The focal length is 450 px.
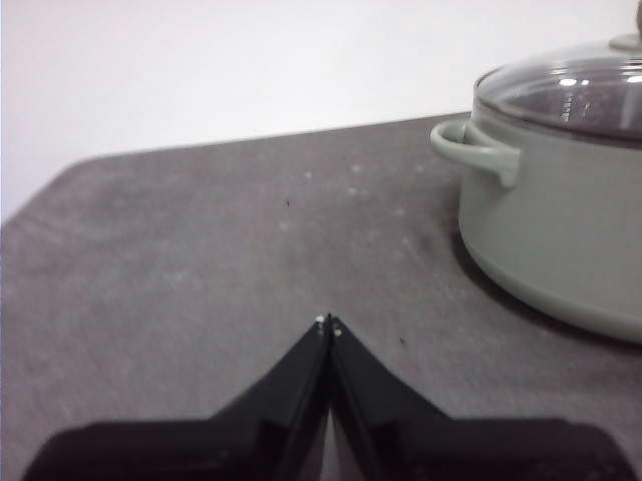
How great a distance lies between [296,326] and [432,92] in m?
0.571

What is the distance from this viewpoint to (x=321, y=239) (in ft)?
1.455

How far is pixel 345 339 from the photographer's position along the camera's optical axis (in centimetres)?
11.5

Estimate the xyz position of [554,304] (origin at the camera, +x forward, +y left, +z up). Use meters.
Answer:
(0.287, -0.141, -0.040)

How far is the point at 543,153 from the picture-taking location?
0.257 metres

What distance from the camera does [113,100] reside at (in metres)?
0.713

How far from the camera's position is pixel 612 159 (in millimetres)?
231

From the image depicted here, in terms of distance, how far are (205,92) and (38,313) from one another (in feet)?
1.490

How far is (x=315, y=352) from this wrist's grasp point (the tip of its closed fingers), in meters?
0.026

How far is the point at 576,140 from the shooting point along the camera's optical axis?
0.241 m

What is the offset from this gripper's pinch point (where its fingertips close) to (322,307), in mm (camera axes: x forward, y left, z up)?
(221, 4, -25)

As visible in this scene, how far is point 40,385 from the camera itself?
30.9 cm

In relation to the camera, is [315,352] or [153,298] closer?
[315,352]

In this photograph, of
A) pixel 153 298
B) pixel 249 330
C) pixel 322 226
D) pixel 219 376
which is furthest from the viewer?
pixel 322 226

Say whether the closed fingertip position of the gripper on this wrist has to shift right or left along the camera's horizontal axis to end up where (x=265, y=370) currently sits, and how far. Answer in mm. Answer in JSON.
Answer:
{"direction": "left", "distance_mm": 42}

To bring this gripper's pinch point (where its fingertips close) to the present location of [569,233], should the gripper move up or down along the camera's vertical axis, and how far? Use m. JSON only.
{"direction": "up", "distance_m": 0.031}

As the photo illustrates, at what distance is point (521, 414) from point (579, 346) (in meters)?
0.074

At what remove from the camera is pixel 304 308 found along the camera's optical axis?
355mm

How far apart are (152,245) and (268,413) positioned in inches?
16.59

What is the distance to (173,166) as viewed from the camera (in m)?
0.675

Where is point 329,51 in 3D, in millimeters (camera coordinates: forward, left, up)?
(713, -2, 296)

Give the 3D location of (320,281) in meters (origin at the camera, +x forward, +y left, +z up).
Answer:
(0.384, 0.007, -0.034)

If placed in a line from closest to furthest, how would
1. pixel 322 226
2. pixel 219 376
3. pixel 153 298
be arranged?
pixel 219 376
pixel 153 298
pixel 322 226

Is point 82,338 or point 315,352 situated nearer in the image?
point 315,352

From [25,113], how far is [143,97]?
0.595 feet

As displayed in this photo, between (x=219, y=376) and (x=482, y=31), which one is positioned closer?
(x=219, y=376)

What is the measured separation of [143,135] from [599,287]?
0.692m
